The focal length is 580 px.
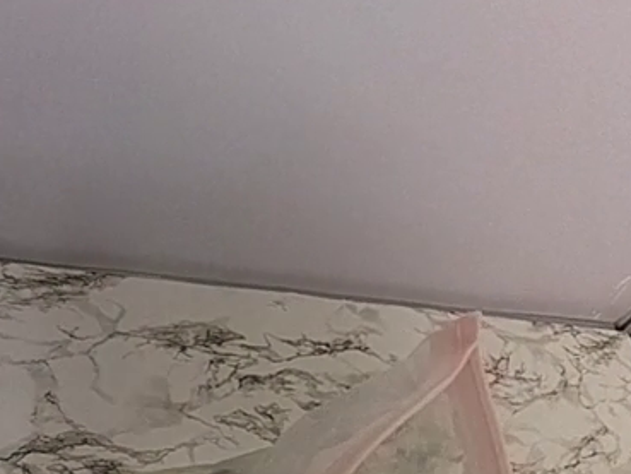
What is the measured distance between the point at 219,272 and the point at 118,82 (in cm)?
25.0

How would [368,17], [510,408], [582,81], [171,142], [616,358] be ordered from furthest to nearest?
[616,358]
[510,408]
[582,81]
[171,142]
[368,17]

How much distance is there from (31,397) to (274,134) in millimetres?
315

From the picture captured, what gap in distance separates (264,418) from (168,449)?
98mm

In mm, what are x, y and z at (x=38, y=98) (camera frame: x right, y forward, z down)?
(-229, 436, -120)

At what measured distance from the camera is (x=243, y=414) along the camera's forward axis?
1.663 feet

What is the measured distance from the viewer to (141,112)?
1.545 ft

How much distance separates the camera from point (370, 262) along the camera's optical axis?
26.04 inches

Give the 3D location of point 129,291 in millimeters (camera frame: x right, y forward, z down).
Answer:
(-187, 557, 53)

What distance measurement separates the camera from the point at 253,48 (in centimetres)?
45.3

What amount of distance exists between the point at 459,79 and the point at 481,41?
0.04 meters

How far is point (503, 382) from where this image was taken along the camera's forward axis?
26.28 inches

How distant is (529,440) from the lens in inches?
24.19

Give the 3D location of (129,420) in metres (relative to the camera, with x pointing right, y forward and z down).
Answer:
(-0.160, 0.460, 0.156)

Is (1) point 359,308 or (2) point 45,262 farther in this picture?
(1) point 359,308

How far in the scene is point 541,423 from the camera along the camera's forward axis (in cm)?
64.3

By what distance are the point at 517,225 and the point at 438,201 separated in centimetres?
12.2

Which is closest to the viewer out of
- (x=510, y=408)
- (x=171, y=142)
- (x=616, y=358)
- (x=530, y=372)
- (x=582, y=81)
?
(x=171, y=142)

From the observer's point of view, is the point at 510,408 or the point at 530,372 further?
the point at 530,372

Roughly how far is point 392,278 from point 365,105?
0.25 m

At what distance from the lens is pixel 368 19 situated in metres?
0.45

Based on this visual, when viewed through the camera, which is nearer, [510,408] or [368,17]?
[368,17]

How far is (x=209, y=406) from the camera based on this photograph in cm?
50.1
